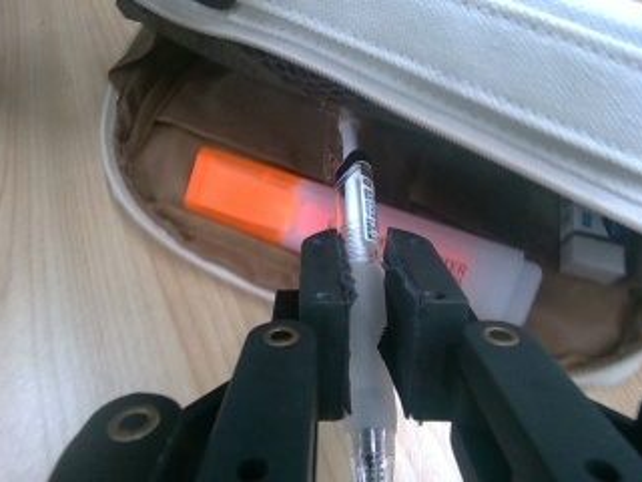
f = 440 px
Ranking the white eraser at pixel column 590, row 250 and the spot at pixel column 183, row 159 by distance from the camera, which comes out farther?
The spot at pixel column 183, row 159.
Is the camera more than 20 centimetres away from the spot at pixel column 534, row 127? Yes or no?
No.
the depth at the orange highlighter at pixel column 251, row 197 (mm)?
150 millimetres.
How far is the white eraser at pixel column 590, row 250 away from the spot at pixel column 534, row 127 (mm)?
76 millimetres.
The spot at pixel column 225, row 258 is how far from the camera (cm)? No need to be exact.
16 centimetres.
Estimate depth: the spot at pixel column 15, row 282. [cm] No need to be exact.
16 centimetres.
